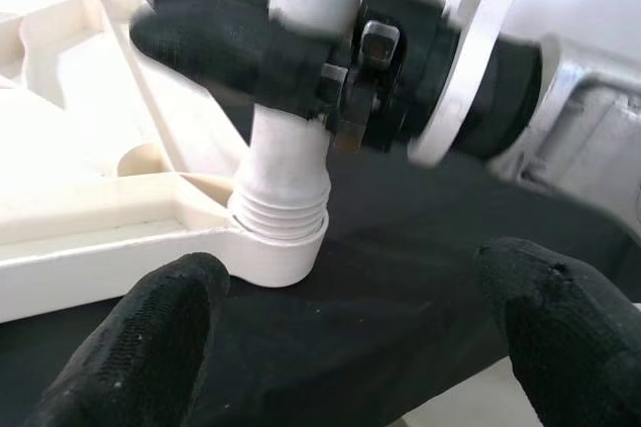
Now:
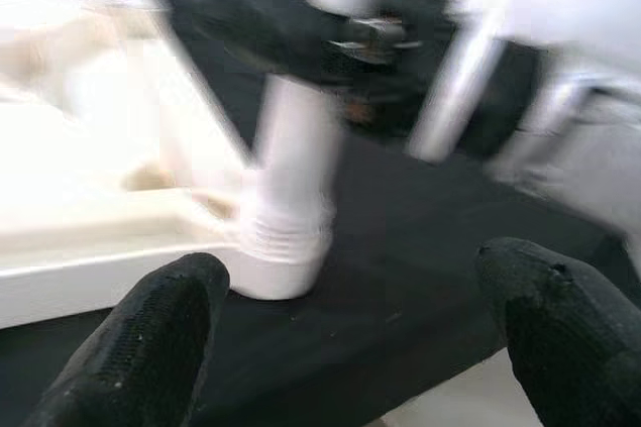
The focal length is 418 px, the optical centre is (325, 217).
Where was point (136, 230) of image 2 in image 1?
[131, 217]
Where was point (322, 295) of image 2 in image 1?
[325, 278]
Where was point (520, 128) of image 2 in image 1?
moved
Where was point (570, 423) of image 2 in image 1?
on the gripper
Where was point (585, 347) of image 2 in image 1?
on the gripper
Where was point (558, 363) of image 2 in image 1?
on the gripper
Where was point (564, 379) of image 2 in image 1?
on the gripper
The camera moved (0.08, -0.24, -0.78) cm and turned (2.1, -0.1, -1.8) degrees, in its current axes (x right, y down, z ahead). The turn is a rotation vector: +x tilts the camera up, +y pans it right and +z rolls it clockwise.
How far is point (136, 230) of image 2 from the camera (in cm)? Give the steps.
Match in image 1: (131, 217)
Lens distortion: small
With the camera's turn undone = (131, 217) rotated by (-2.1, 0.1, 1.8) degrees = (132, 226)
Parallax in x = 132 - 136 = -4 px, too small to triangulate
Depth by eye ≈ 24.9 cm
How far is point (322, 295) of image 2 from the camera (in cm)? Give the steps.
Match in image 1: (325, 278)
Lens distortion: small
With the camera's turn undone = (325, 278) rotated by (-2.1, 0.1, 1.8) degrees = (324, 294)
Parallax in x = 324 - 322 = 2 px, too small to triangulate
Depth by eye ≈ 28.3 cm
